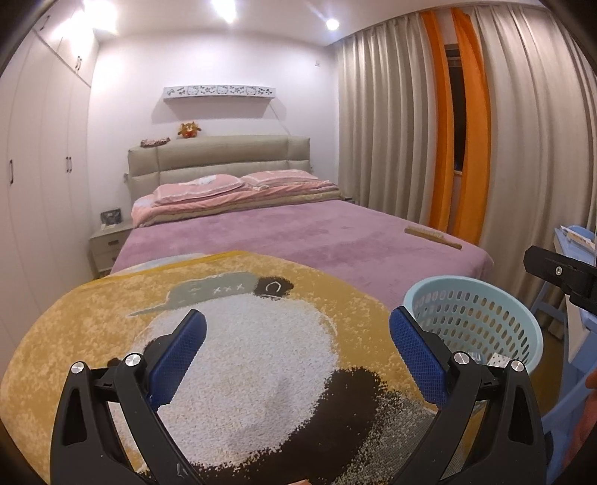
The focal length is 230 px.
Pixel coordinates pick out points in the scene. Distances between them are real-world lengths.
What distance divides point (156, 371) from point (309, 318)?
0.212 m

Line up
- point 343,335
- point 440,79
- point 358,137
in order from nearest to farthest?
point 343,335 → point 440,79 → point 358,137

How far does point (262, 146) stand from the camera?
84.12 inches

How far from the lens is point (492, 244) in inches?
50.00

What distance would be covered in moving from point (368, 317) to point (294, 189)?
5.446 ft

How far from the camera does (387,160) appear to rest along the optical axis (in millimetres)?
2013

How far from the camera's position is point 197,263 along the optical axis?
1.226ft

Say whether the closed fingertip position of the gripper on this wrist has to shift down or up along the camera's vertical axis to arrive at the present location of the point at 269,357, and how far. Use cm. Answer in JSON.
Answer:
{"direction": "down", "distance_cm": 7.3}

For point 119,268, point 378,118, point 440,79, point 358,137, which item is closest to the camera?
point 119,268

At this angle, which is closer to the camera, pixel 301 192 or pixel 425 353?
pixel 425 353

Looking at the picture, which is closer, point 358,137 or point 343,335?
point 343,335

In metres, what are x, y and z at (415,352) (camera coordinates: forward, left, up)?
(0.080, -0.049, -0.044)

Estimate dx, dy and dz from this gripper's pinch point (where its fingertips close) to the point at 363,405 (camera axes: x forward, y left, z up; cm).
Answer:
(2.2, -5.5, -9.7)

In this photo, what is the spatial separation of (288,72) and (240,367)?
2.861 m

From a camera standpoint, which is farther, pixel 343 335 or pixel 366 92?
pixel 366 92

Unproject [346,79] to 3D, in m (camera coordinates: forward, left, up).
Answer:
(2.166, -0.574, 2.003)

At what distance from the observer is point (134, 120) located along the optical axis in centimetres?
152.5

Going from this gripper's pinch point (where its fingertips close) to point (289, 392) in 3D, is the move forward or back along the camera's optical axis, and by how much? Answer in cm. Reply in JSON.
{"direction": "forward", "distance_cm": 3.9}

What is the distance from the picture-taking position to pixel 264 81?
201.4cm

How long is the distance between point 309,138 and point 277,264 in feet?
7.762

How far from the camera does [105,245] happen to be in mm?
1484

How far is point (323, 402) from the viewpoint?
0.520 ft

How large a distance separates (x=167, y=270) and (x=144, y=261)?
0.623 metres

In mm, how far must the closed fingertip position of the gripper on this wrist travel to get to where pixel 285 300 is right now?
165

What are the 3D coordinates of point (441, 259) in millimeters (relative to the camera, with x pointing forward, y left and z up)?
(853, -615, -54)

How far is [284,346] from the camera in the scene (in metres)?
0.220

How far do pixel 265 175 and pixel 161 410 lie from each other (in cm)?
180.1
